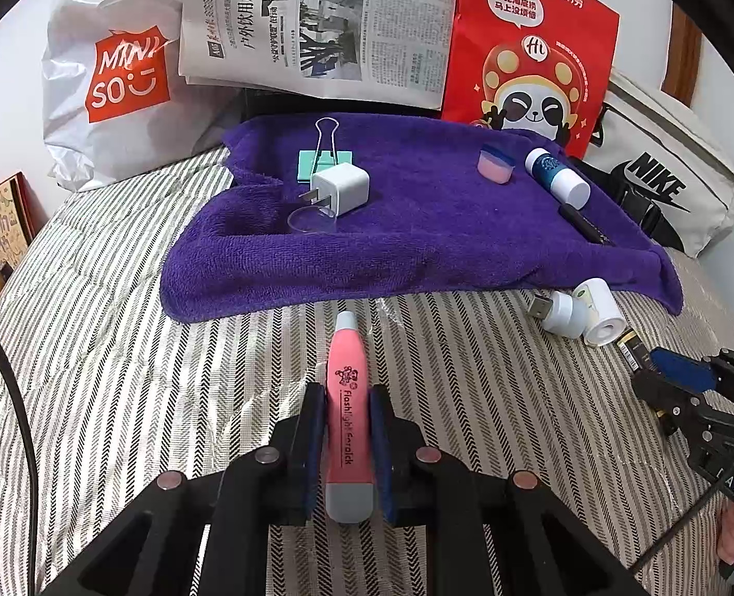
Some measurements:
how far apart point (306, 282) and point (279, 336)
A. 6 cm
B. 3 cm
Answer:
B. 3 cm
how far apart point (248, 193) and point (425, 518)
A. 51 cm
B. 29 cm
C. 88 cm
D. 17 cm
Answer:
D. 17 cm
how far apart point (546, 344) and point (550, 463)
A. 11 cm
B. 7 cm
Answer:
B. 7 cm
What is the depth value of point (546, 344)?
A. 15 cm
B. 8 cm
C. 5 cm
D. 3 cm
Answer:
A. 15 cm
Tell me: point (279, 336) or point (425, 518), which is nearer the camera?
A. point (279, 336)
B. point (425, 518)
Answer:
B. point (425, 518)
what is distance of point (306, 282) to the camera
A. 25 cm
B. 14 cm
C. 8 cm
D. 44 cm
Answer:
B. 14 cm
